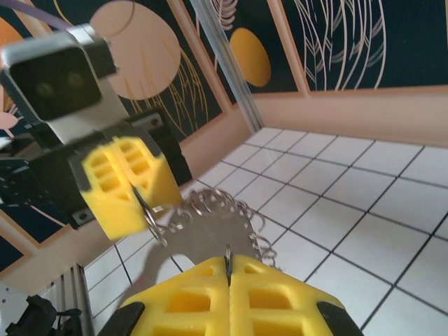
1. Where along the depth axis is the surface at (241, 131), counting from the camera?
98.2 centimetres from the camera.
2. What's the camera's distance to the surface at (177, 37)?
Close to 80.7 centimetres.
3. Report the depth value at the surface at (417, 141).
The surface at (417, 141) sits about 57.2 centimetres away.
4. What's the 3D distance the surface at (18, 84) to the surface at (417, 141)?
The distance is about 66.7 centimetres.
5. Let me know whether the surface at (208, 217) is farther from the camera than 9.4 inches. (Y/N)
N
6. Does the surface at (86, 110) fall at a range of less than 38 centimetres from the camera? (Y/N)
Y
